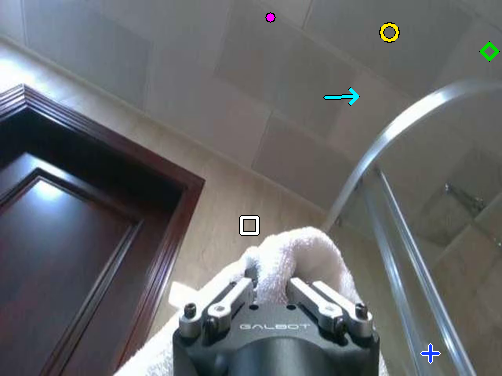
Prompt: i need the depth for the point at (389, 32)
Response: 103.2 cm

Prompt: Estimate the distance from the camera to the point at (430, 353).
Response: 50.5 cm

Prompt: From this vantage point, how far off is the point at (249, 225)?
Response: 115.8 cm

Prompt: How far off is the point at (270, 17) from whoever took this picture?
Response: 106.0 cm

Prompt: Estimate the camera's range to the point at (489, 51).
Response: 102.1 cm

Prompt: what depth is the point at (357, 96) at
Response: 115.3 cm

